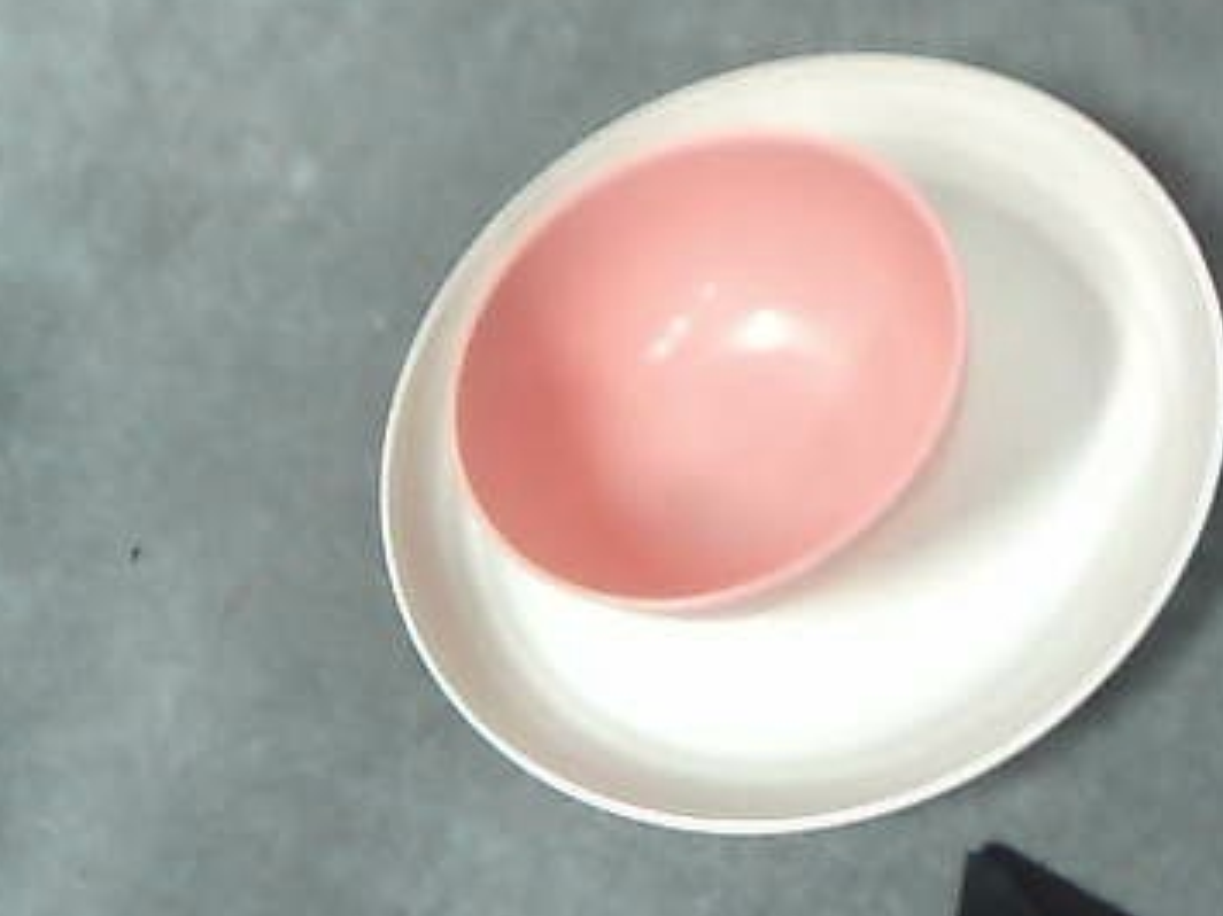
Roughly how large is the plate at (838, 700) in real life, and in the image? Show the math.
True size: about 20.0 cm
Edge pixels: (413, 639), (1196, 248)
Size in pixels = sqrt((1196 - 413)^2 + (639 - 248)^2) = 875 px
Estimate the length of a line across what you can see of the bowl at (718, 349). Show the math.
True size: about 11.7 cm
Edge pixels: (459, 370), (959, 370)
Size in pixels = 959 - 459 = 500 px
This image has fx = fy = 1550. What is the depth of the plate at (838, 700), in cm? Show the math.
Depth = focal length * true size / size in pixels = 1550 * 20.0 / 875 = 35.4 cm
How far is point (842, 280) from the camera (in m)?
0.379
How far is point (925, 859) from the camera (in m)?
0.343
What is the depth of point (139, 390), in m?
0.499
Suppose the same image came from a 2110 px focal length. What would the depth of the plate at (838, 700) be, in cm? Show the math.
Depth = focal length * true size / size in pixels = 2110 * 20.0 / 875 = 48.2 cm
